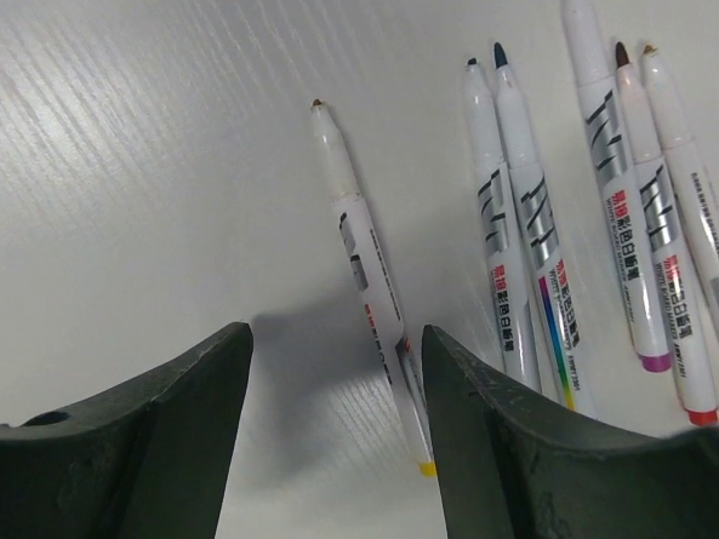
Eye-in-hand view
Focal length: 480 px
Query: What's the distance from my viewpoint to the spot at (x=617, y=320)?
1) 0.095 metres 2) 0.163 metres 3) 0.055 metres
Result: 2
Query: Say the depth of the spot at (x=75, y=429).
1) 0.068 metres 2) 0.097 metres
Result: 1
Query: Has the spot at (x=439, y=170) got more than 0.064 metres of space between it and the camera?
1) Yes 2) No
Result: 1
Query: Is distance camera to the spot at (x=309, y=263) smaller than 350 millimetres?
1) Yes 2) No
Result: 1
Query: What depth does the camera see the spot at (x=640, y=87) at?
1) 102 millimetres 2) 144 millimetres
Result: 2
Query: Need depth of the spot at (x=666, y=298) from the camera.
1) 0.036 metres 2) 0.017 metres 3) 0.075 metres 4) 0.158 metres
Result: 4
